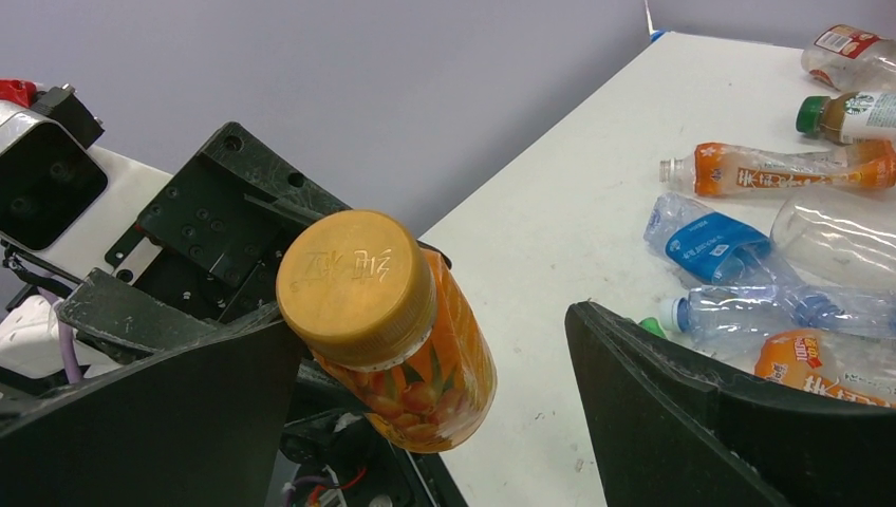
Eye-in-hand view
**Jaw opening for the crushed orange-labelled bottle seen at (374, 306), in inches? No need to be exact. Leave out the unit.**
2

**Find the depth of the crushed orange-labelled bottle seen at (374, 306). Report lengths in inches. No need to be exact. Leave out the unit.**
4

